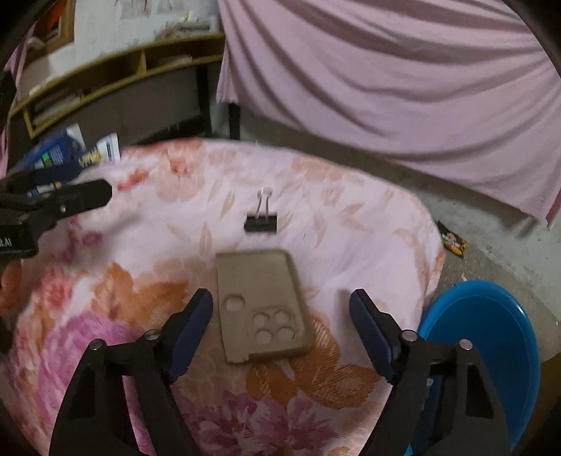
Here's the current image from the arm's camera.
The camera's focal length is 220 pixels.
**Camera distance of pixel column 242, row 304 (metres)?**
The depth is 0.120m.

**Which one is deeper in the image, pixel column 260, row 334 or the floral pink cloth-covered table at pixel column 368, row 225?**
The farther one is the floral pink cloth-covered table at pixel column 368, row 225.

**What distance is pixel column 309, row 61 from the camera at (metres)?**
Approximately 0.668m.

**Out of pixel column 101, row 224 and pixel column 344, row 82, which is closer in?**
Should be pixel column 101, row 224.

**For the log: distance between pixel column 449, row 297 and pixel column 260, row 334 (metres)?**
roughly 0.204m

